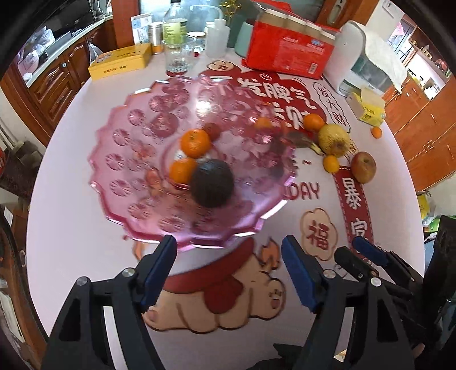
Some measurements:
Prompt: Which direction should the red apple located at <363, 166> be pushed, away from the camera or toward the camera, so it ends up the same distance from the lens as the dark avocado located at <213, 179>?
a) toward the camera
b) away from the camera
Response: a

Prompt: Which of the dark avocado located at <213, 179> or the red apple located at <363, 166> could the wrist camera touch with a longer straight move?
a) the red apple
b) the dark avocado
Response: a

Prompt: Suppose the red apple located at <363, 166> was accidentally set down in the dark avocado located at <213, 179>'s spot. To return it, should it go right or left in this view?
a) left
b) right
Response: b

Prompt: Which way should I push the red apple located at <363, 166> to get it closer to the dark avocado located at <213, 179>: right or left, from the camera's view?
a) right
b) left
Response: b

